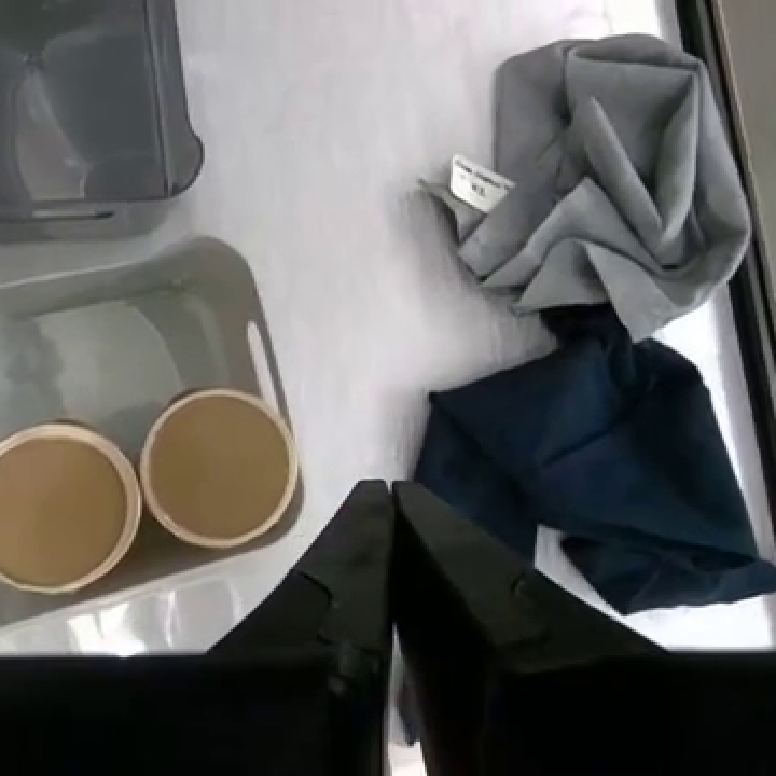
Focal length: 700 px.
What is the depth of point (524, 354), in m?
0.43
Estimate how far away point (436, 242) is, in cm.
41.9
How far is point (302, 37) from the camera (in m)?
0.41
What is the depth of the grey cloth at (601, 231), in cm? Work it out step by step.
True size ≈ 18.6 cm
Edges: (543, 47), (636, 339)
Size in pixels = √((636 − 543)² + (339 − 47)²) = 306 px
Depth = focal length × true size / size in pixels = 700 × 18.6 / 306 = 42.5 cm
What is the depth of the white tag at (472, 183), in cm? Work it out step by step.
True size ≈ 3.4 cm
Edges: (451, 173), (501, 198)
Size in pixels = √((501 − 451)² + (198 − 173)²) = 56 px
Depth = focal length × true size / size in pixels = 700 × 3.4 / 56 = 42.5 cm
